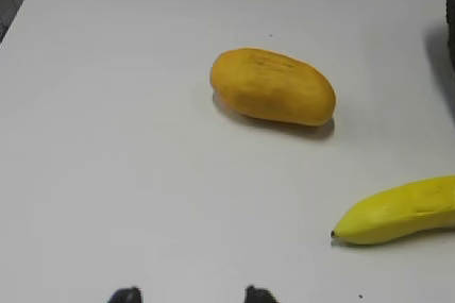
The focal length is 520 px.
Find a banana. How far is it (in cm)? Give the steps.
Position in the image: (428, 208)
Endpoints: (422, 180), (427, 230)
Apparent size = sqrt((427 - 422)^2 + (230 - 180)^2) = 50 px
Actual size: about 3.6 cm
Depth = focal length * actual size / apparent size = 520 * 3.6 / 50 = 37.4 cm
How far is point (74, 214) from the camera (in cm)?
40.8
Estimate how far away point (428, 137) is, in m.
0.439
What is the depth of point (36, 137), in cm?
46.4
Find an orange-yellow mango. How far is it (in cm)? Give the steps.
Position in the image: (273, 87)
Endpoints: (209, 76), (335, 97)
Apparent size = sqrt((335 - 209)^2 + (97 - 76)^2) = 128 px
Actual size: about 10.6 cm
Depth = focal length * actual size / apparent size = 520 * 10.6 / 128 = 43.1 cm
